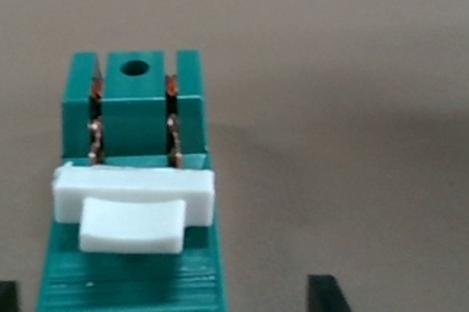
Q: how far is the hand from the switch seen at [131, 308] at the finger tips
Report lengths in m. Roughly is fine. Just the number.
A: 0.05
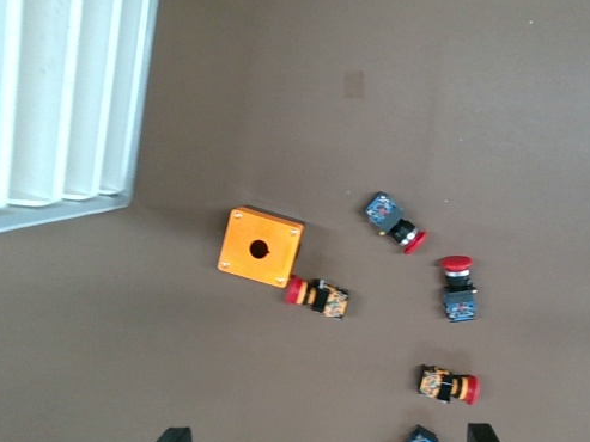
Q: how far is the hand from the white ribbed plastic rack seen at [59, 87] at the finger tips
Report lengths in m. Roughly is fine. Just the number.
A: 0.39
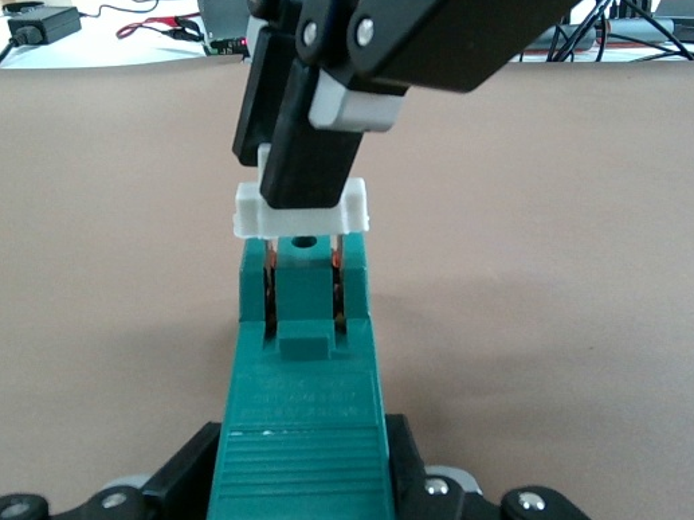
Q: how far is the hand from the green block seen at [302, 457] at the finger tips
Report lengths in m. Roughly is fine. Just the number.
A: 0.05
